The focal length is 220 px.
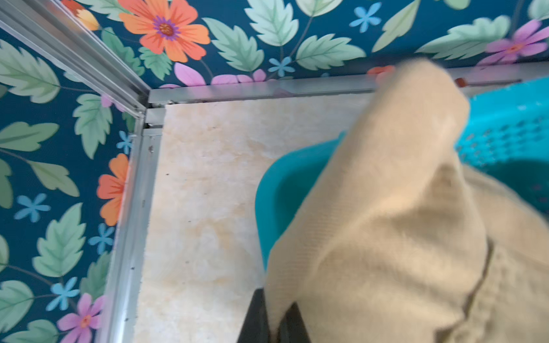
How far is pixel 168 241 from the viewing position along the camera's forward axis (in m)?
0.258

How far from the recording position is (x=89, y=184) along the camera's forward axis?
283 millimetres

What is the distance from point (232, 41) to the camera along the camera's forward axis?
24.9 cm

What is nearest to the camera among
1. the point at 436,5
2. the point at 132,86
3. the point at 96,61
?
the point at 436,5

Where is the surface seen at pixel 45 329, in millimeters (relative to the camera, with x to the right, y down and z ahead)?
(-247, 160, 237)

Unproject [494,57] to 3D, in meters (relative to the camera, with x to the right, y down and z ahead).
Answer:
(0.251, -0.122, 0.245)

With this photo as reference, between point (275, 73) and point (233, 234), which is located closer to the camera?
point (233, 234)

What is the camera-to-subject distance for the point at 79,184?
271 millimetres

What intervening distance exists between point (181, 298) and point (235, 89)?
9.91 inches

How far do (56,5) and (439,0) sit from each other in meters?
0.363

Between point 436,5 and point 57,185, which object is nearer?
point 436,5

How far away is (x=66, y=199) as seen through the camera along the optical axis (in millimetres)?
258

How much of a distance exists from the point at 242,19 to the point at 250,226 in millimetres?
205

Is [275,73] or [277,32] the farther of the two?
[275,73]

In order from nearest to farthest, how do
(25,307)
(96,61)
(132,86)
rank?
(25,307) → (96,61) → (132,86)

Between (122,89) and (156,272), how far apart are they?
233 mm

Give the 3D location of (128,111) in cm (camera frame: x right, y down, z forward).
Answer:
(-22.0, -8.5, 33.4)

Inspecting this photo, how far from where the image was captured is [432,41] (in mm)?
233

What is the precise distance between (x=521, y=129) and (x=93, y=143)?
0.430 m

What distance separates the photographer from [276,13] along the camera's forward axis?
0.216 m

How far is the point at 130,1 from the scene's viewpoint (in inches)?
8.39

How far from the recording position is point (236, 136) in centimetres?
27.9

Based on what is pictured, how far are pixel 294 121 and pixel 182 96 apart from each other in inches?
6.87
